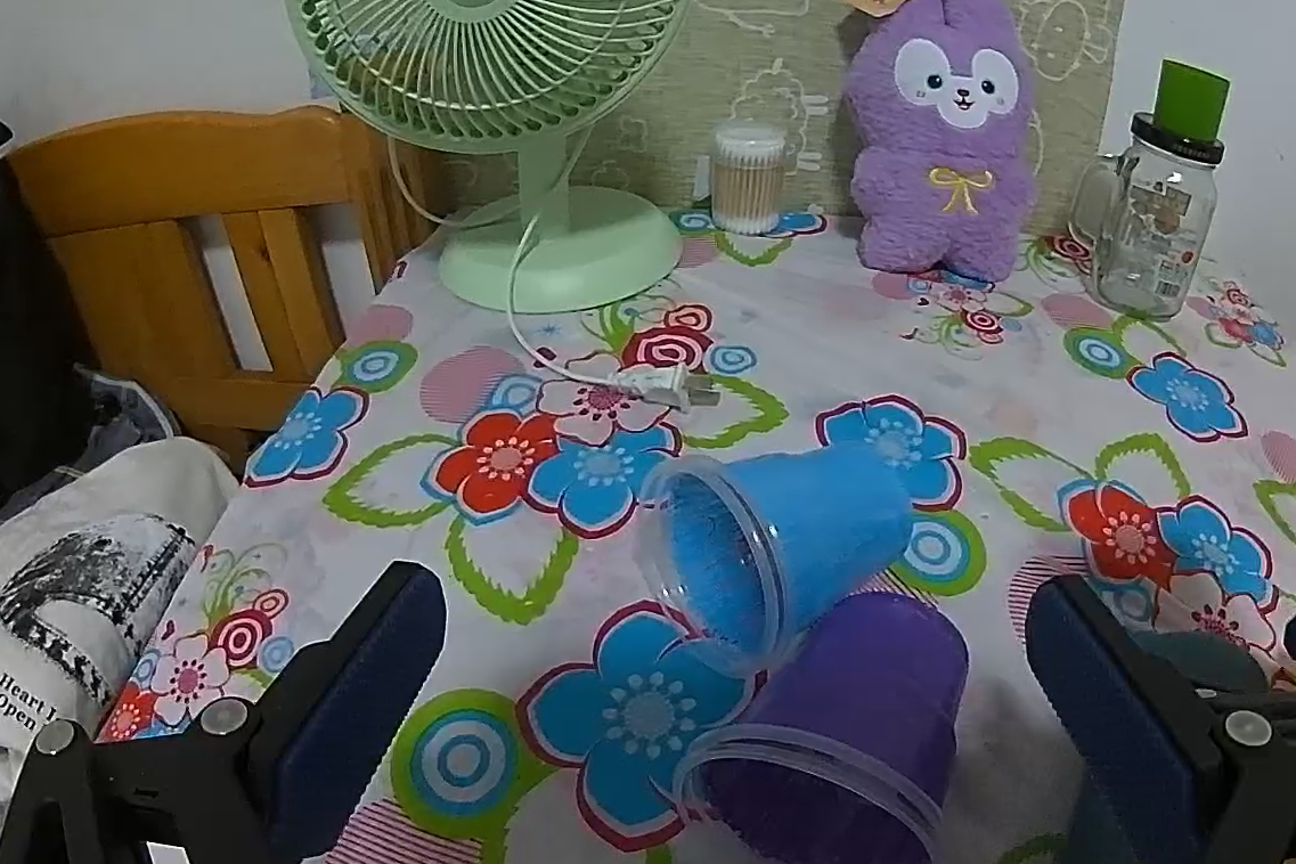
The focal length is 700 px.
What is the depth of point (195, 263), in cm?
57.0
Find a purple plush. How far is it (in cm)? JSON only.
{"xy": [942, 79], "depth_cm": 43.8}
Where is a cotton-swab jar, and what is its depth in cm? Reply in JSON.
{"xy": [746, 151], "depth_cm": 50.0}
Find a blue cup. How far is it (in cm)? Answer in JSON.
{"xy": [777, 568], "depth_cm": 20.5}
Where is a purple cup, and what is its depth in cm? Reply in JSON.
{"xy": [834, 773], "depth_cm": 13.6}
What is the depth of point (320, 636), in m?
0.23
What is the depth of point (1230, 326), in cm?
46.4
